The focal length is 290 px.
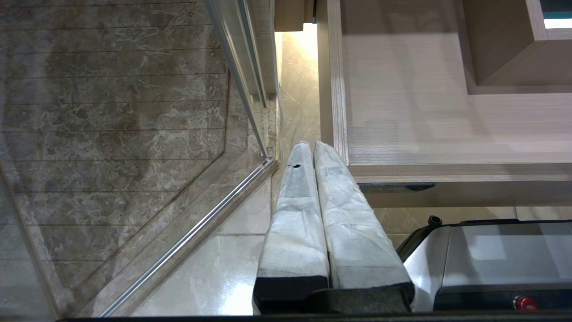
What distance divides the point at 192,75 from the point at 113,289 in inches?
19.92

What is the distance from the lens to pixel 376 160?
42.9 cm

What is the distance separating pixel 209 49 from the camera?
0.729 metres

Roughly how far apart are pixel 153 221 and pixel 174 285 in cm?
14.1

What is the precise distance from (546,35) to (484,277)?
315 millimetres

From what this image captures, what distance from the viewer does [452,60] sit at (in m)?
0.457

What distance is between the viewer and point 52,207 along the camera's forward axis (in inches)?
24.75

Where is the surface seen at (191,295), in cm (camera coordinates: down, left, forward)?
(26.9, 19.5, 59.7)

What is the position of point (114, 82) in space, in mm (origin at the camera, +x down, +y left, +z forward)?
(-207, 422, 710)

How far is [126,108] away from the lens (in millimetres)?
690

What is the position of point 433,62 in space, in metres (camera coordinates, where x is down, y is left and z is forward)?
(-0.164, -0.238, 0.457)

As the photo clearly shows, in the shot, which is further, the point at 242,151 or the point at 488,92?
the point at 242,151

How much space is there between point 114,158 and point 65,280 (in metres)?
0.269

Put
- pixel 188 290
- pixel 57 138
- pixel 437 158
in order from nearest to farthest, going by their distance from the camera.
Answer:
pixel 437 158 → pixel 188 290 → pixel 57 138

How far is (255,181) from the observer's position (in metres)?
0.643

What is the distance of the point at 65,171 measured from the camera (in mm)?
647

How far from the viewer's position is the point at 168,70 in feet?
2.353

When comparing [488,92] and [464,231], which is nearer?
[464,231]

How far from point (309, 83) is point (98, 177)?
21.08 inches

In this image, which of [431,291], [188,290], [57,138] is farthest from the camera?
[57,138]

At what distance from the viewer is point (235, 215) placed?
0.637 metres

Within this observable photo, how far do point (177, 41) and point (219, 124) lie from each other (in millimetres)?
259

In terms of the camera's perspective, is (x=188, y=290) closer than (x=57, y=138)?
Yes
